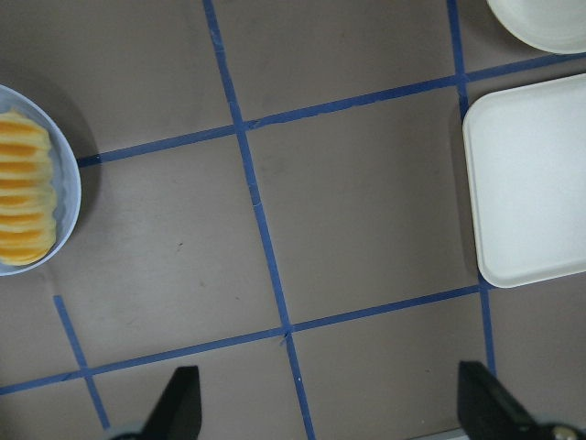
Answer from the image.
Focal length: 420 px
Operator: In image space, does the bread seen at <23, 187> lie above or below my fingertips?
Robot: In the picture, the bread seen at <23, 187> is above the fingertips.
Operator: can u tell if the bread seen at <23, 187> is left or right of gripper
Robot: Horizontally, the bread seen at <23, 187> is offset from the gripper to the left.
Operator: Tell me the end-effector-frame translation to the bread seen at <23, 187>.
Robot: Using the gripper's own axes, the move from the fingertips to the bread seen at <23, 187> is 27.8 centimetres to the left, 6.6 centimetres up and 25.9 centimetres forward.
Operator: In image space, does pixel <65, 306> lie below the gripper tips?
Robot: No.
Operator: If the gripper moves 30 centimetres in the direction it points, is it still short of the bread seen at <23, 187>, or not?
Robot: No
